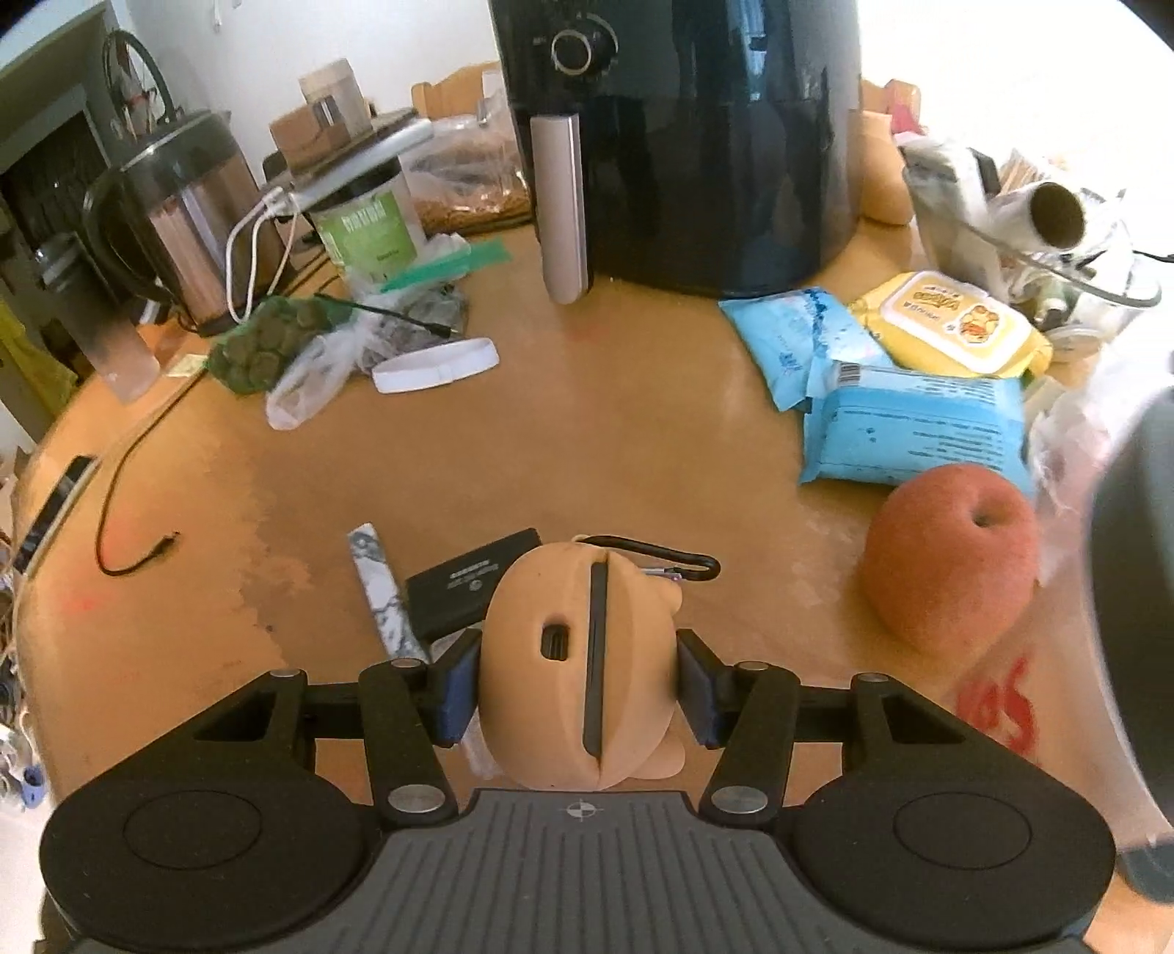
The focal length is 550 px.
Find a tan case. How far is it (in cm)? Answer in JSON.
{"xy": [580, 660], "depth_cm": 10.9}
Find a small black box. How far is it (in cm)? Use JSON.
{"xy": [469, 580], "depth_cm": 25.0}
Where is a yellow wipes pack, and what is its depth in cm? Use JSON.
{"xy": [954, 330], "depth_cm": 26.4}
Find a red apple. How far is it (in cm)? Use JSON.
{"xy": [946, 558], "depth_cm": 16.9}
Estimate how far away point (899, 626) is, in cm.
19.6
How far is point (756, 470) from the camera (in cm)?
27.8
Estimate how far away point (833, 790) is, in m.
0.06
